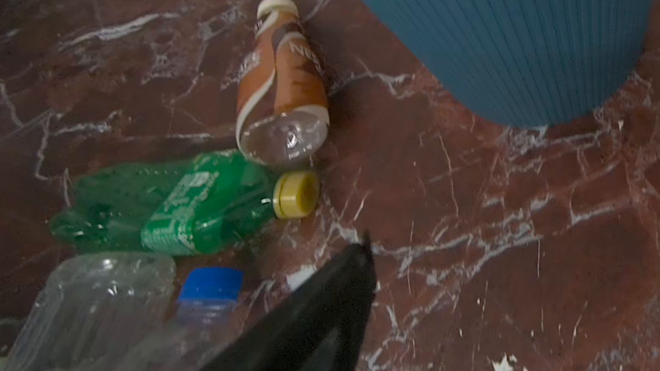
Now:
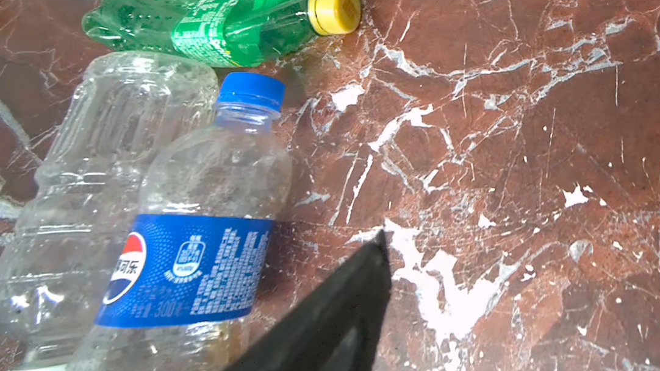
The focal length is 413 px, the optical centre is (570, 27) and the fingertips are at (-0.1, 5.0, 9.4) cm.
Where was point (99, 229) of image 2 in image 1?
out of view
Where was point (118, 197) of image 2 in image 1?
out of view
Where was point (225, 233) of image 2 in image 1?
out of view
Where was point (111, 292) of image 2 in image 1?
out of view
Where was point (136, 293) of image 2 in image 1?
out of view
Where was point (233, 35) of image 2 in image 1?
[201, 229]
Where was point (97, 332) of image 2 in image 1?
out of view
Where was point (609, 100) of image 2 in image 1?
[532, 271]
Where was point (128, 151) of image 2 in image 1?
[86, 358]
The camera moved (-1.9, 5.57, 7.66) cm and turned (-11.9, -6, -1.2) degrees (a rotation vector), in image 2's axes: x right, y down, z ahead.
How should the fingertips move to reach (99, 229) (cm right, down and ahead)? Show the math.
Same point in image 1: out of view, so can't triangulate
Estimated depth ≈ 20.3 cm
Right of the camera ≈ -23.3 cm
Down from the camera ≈ 9.3 cm
Offset = (right, down, depth) - fingertips = (-23.3, 9.3, 20.3) - (-0.1, 5.0, 9.4) = (-23.2, 4.3, 10.9) cm
Between the fingers? no
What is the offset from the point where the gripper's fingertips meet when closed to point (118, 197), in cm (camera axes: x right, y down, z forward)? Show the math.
Same point in image 1: out of view, so can't triangulate
Estimated depth ≈ 21.1 cm
Right of the camera ≈ -23.2 cm
Down from the camera ≈ 8.1 cm
Offset = (right, down, depth) - fingertips = (-23.2, 8.1, 21.1) - (-0.1, 5.0, 9.4) = (-23.1, 3.1, 11.7) cm
Between the fingers? no
